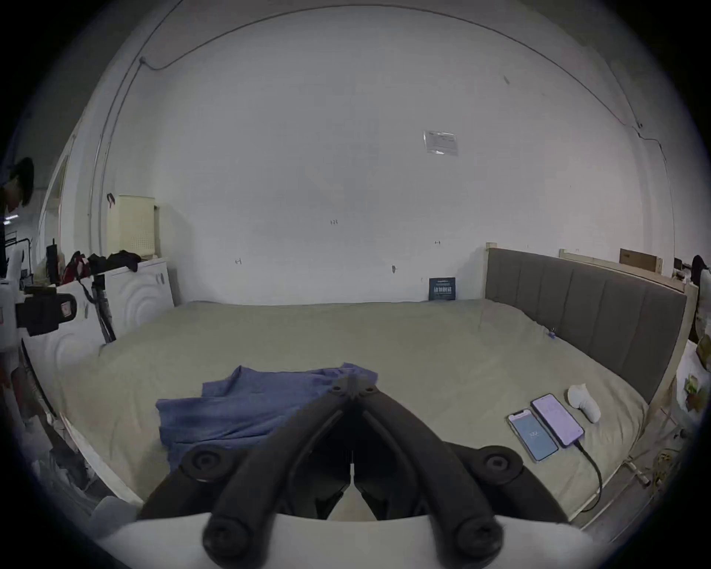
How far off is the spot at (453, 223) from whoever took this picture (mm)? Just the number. 1147
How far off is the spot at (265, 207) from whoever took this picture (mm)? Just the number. 1143
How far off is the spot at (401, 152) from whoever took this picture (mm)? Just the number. 1062
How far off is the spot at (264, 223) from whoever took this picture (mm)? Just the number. 1163
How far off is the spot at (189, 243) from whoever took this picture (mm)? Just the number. 1191
